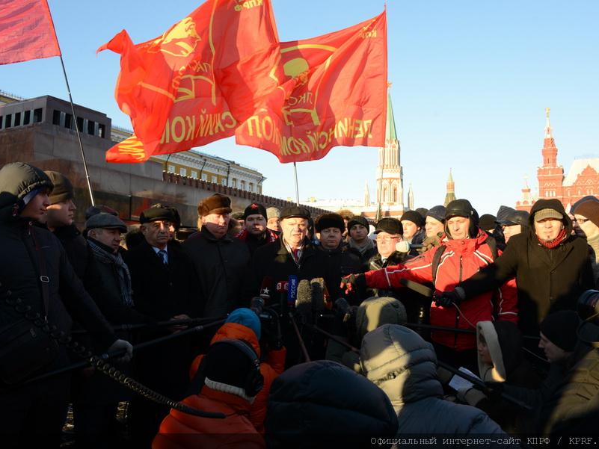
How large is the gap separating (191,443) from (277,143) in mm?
5062

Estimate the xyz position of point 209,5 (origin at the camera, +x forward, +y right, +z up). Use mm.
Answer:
(6999, -1118, 2706)

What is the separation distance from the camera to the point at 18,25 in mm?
6153

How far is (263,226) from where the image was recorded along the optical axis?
6567 mm

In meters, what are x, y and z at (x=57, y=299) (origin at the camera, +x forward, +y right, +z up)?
(3.11, -1.34, -0.42)

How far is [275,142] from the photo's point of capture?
6878 mm

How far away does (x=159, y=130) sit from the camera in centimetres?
655

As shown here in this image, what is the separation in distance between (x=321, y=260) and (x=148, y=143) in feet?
9.26

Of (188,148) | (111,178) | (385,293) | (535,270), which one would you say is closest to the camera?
(535,270)

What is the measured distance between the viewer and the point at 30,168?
2954mm

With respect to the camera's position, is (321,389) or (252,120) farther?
(252,120)

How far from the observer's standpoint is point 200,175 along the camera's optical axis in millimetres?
61400

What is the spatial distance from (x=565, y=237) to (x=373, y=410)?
3398 millimetres

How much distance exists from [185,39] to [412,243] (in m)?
3.99

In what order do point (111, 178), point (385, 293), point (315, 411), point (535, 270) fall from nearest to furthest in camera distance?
1. point (315, 411)
2. point (535, 270)
3. point (385, 293)
4. point (111, 178)

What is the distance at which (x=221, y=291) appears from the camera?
5.01 metres

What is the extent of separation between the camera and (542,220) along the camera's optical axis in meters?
4.31

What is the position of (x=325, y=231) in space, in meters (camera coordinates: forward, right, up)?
(5.89, 0.27, -0.08)

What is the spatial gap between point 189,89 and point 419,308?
375 centimetres

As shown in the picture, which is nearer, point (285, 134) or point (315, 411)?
point (315, 411)

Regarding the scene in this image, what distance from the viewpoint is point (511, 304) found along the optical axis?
4.51 meters

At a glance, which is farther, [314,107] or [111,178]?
[111,178]

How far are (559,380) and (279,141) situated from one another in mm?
4664
